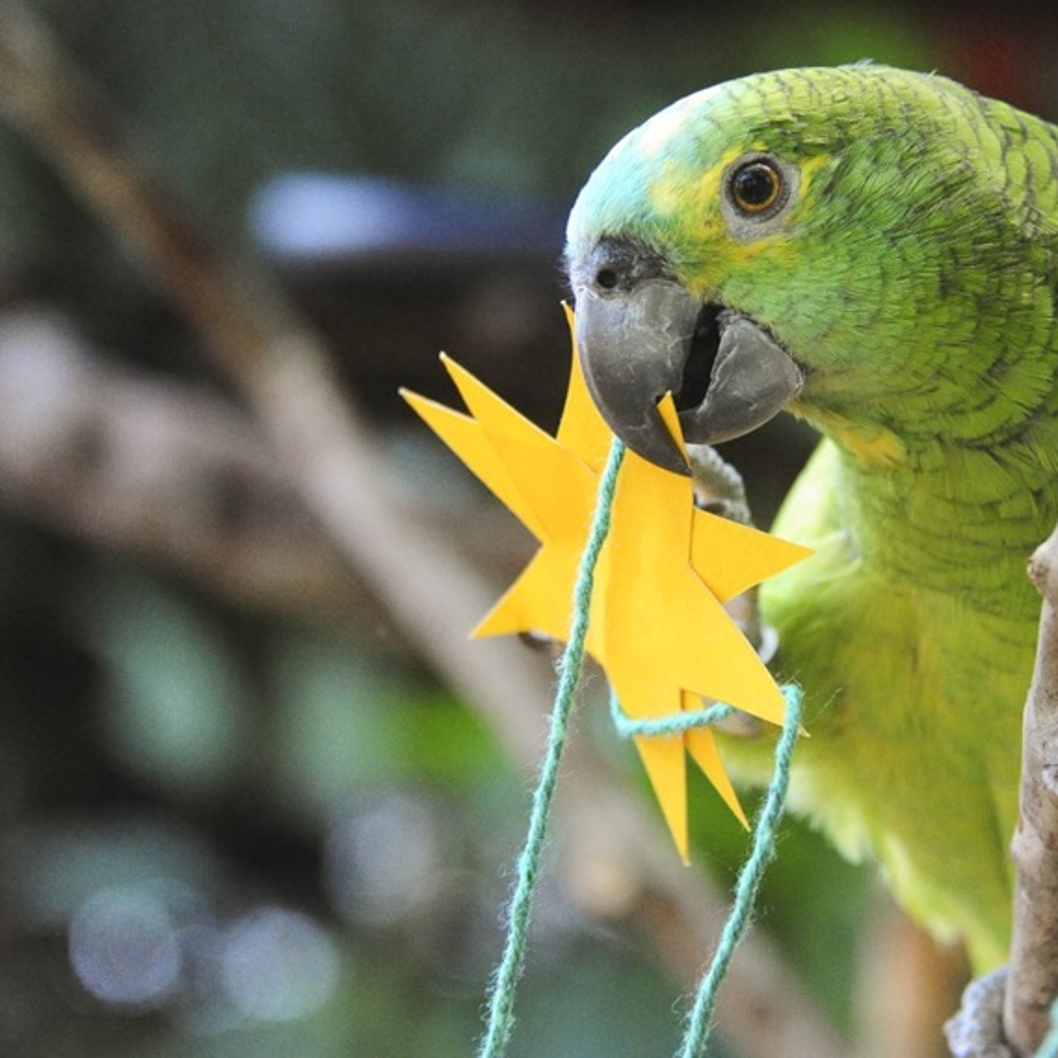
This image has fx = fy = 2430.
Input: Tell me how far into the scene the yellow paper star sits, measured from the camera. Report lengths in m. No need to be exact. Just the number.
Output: 0.32
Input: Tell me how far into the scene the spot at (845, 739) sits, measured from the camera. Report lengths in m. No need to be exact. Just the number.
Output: 0.44
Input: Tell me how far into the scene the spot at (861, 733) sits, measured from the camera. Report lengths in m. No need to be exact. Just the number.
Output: 0.43
